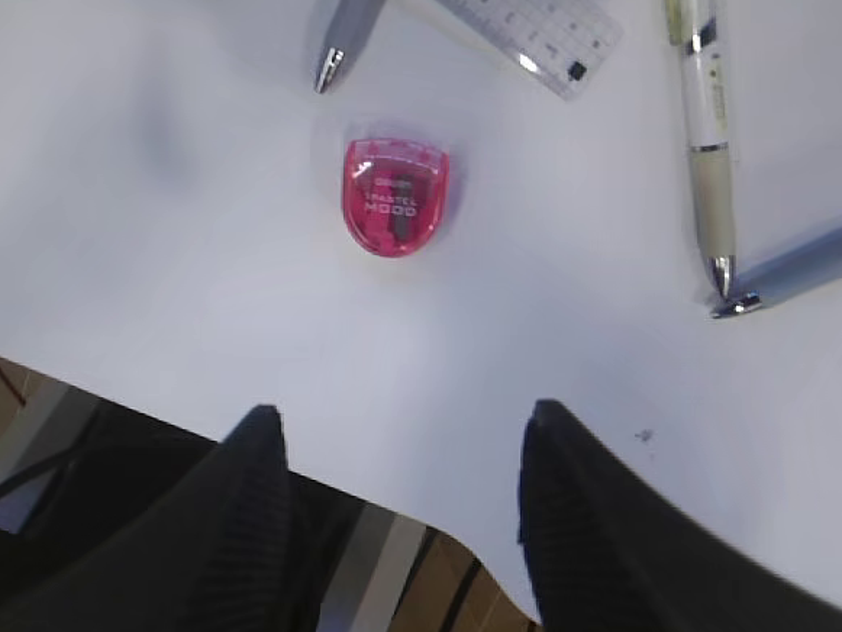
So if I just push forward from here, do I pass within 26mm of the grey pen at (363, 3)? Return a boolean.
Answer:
false
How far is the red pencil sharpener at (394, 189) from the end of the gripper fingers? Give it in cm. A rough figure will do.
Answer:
14cm
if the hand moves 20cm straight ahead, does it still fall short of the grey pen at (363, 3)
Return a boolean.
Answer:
false
